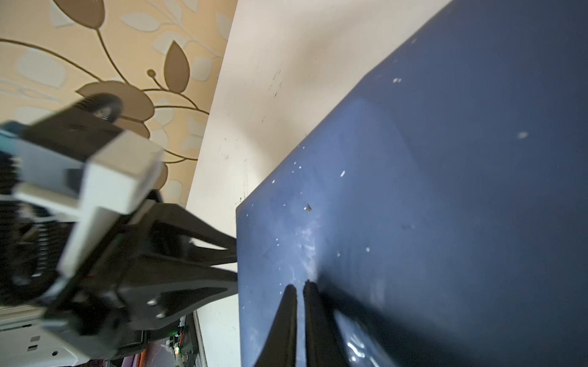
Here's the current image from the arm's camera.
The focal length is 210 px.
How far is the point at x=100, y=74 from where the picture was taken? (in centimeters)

Around 47.0 cm.

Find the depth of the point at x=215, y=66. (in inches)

It's about 22.9 in away.

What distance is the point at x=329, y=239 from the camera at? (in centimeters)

10.6 cm from the camera.

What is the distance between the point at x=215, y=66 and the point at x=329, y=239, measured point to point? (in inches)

roughly 24.7 in

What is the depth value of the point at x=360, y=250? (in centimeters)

9.2 cm, roughly.

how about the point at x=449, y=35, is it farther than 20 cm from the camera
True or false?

False.

